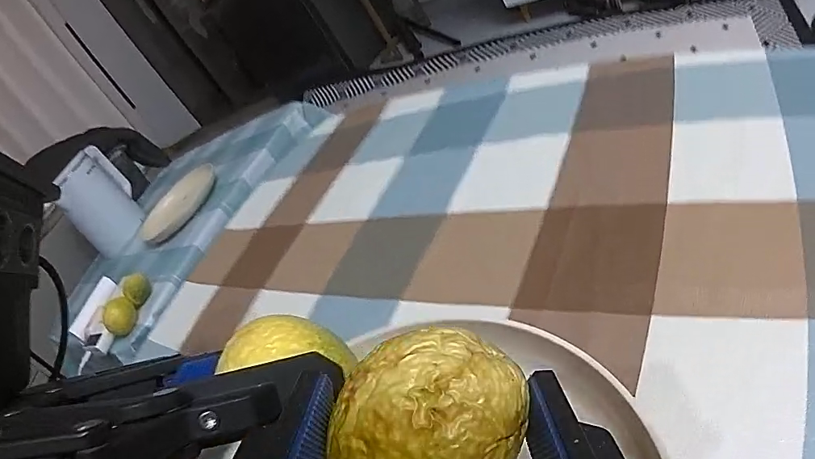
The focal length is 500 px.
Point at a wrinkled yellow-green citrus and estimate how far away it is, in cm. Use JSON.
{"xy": [428, 425], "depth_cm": 9.8}
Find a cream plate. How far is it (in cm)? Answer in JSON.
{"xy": [181, 203], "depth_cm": 84.5}
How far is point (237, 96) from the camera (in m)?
2.495
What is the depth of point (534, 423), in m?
0.105
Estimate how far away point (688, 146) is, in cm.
23.6
